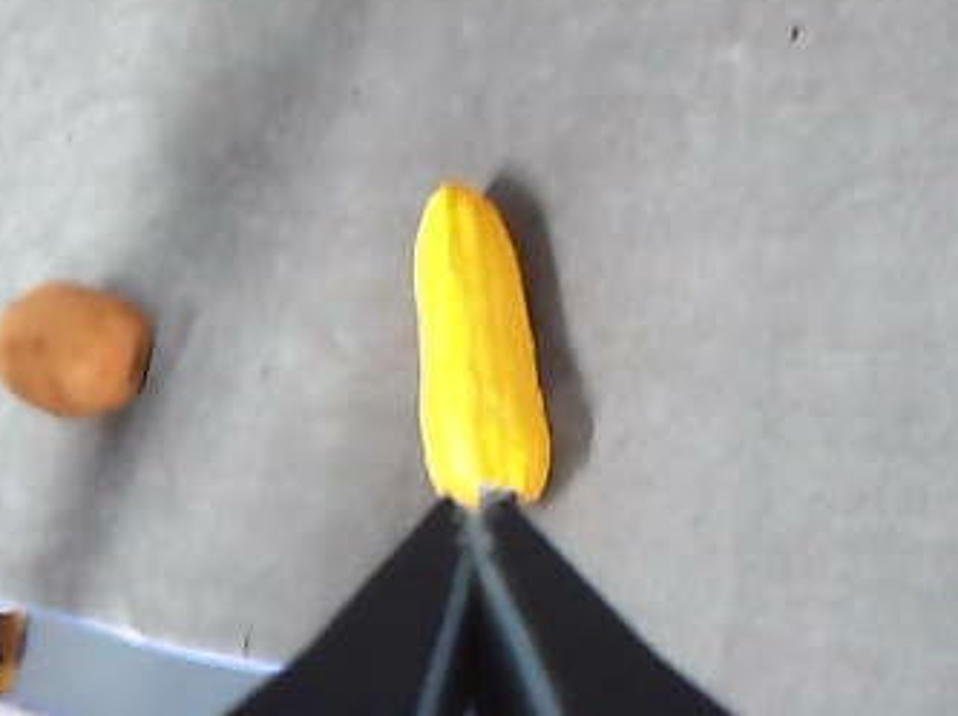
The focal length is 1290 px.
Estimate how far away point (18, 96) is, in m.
0.772
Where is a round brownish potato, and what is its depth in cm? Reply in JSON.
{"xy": [70, 349], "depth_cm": 59.5}
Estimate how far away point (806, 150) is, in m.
0.453
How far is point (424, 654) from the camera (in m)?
0.095
